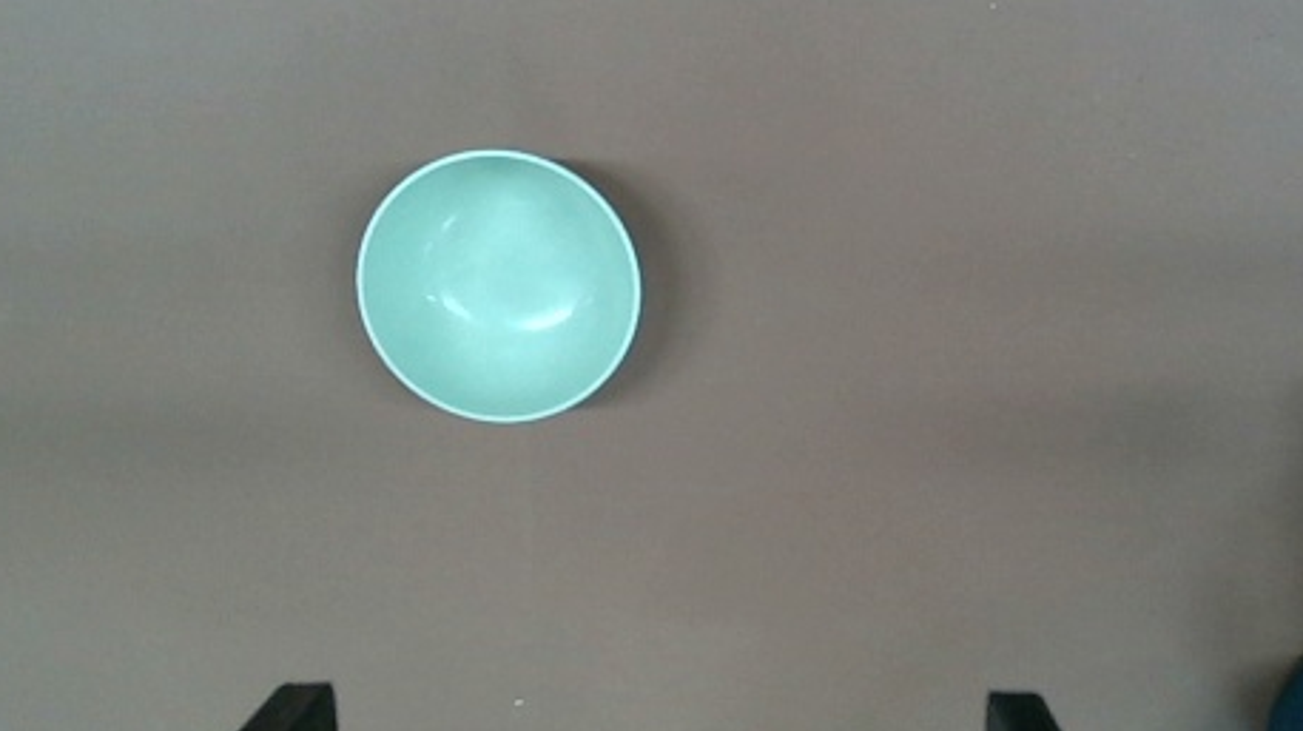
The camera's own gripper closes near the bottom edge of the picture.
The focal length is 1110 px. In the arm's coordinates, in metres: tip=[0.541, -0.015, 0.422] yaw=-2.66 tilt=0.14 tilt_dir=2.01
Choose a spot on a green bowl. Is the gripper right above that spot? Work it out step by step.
Green bowl: at (499, 280)
Going straight down, the gripper lands at: (719, 223)
Error right in the picture ~ -0.118 m
Error up in the picture ~ -0.029 m
Picture right, in the arm's axes = (cos(yaw), sin(yaw)) = (cos(-2.66), sin(-2.66)) = (-0.886, -0.463)
Picture up, in the arm's axes = (-sin(yaw), cos(yaw)) = (0.463, -0.886)
Move = error right * picture right + error up * picture up = -0.118 * (-0.886, -0.463) + (-0.029) * (0.463, -0.886) = (0.091, 0.080) m
Goal = tip + move = (0.541, -0.015) + (0.091, 0.080) = (0.632, 0.065) m
Length of the move = sqrt(0.091**2 + 0.080**2) = 0.121 m
Lined up (within 0.02 m)? 0.121 >= 0.02, so no
